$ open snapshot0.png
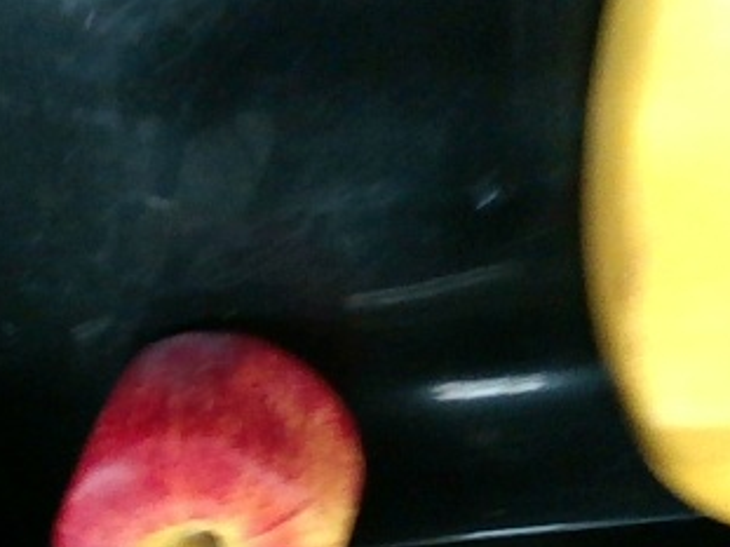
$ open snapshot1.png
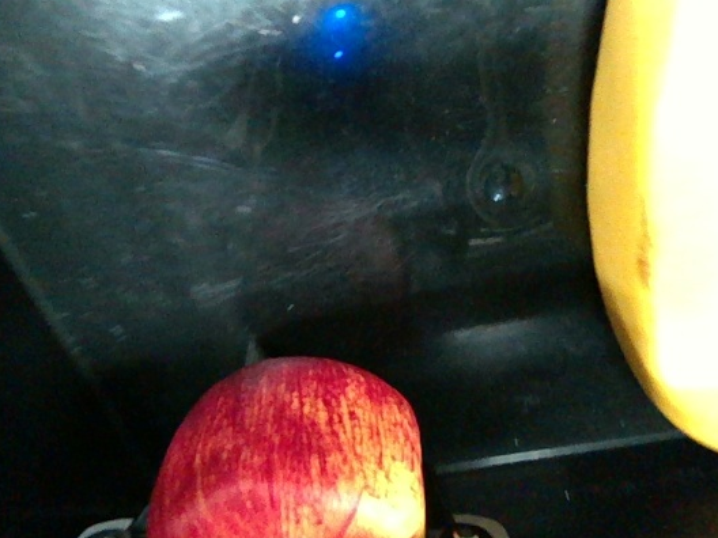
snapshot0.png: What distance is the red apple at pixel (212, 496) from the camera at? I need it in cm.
18.3 cm
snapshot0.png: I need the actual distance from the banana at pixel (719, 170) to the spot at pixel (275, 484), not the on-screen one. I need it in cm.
10.8 cm
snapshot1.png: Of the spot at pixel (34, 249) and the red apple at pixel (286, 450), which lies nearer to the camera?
the red apple at pixel (286, 450)
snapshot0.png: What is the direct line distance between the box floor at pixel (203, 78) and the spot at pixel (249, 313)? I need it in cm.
6.2 cm
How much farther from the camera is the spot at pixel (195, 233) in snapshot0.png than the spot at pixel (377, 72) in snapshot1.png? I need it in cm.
9.3 cm
